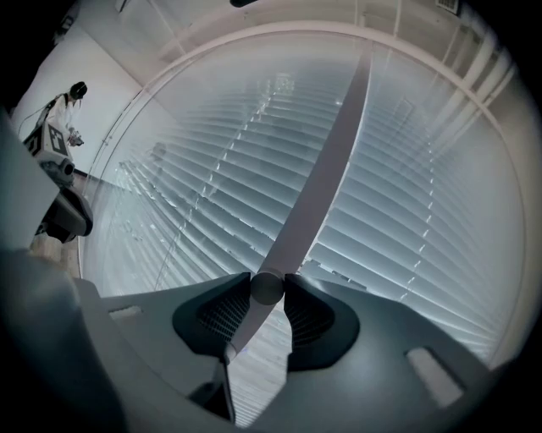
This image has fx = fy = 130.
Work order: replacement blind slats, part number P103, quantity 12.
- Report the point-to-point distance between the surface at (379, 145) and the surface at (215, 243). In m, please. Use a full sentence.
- distance from the surface at (379, 145) to the surface at (215, 243) is roughly 0.288 meters
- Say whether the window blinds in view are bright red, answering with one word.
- No
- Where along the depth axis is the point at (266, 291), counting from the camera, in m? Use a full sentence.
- The estimated depth of the point at (266, 291) from the camera is 0.100 meters.
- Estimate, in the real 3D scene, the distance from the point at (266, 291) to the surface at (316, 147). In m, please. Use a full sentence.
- The estimated distance from the surface at (316, 147) to the point at (266, 291) is 0.190 meters.
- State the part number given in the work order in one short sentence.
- The part number is P103.
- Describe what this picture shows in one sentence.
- A fisheye view from a gripper shows its dark fingertips around a long, flat, greyish strip in front of a window covered by horizontal blinds, with a person at the left edge.
